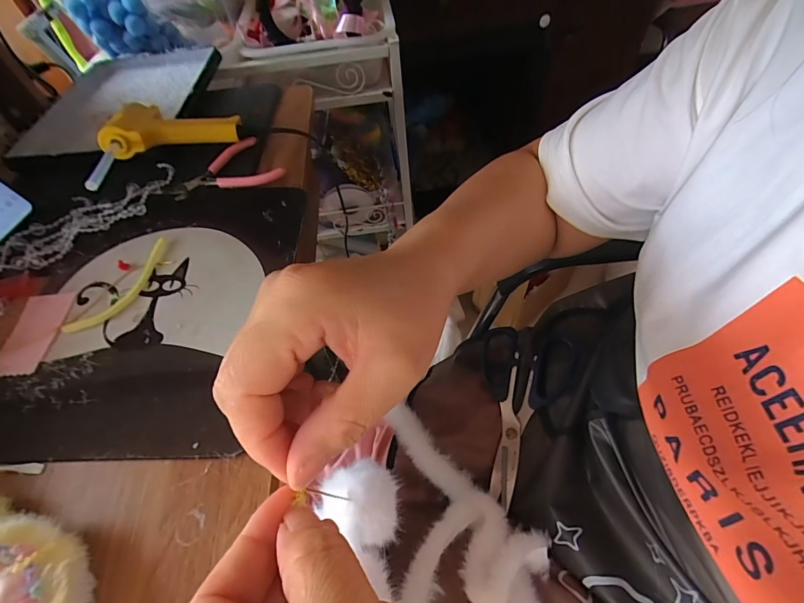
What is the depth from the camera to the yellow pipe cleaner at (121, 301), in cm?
31.6
